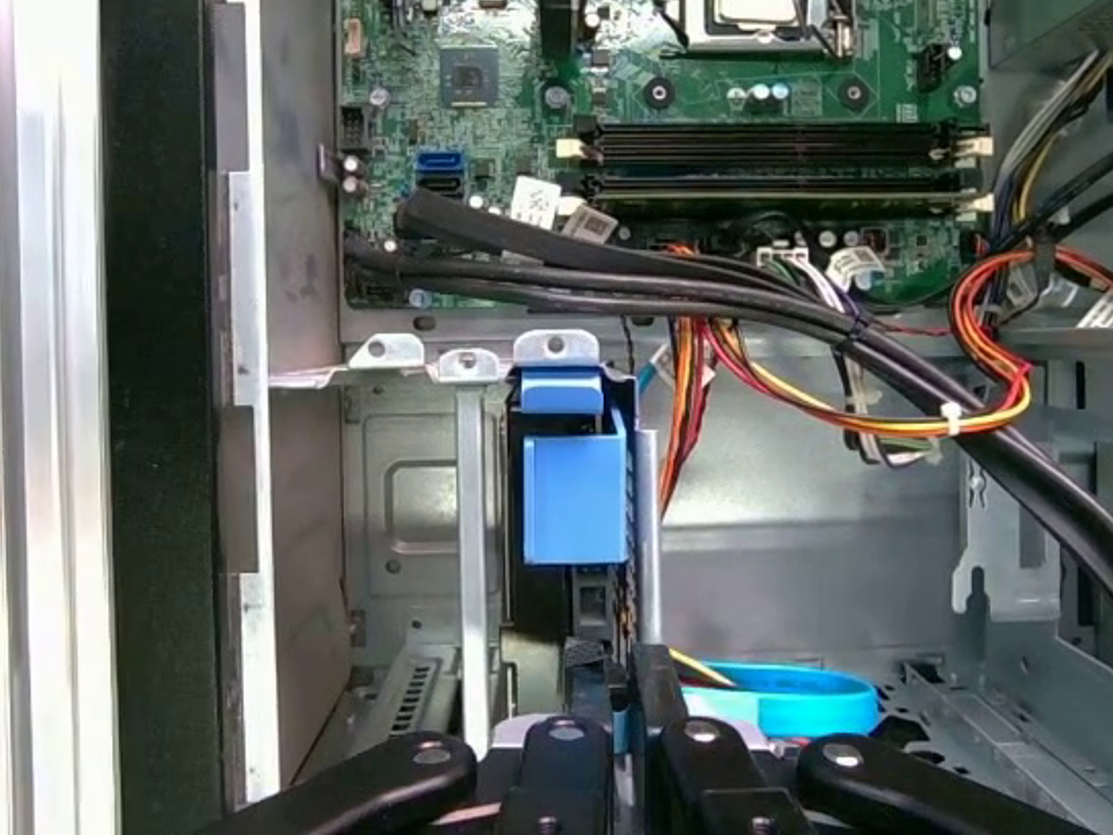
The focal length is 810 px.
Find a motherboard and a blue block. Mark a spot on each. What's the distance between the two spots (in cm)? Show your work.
Motherboard: pixel (715, 52), depth ≈ 30.4 cm
Blue block: pixel (573, 502), depth ≈ 16.4 cm
Difference across the image ≈ 15.4 cm
Depth difference = 30.4 - 16.4 = 14.0 cm
Straight-line distance = √(difference across the image² + depth difference²) = √(15.4² + 14.0²) = 20.8 cm
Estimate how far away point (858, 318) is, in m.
0.244
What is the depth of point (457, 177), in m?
0.297
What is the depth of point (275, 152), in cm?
23.3
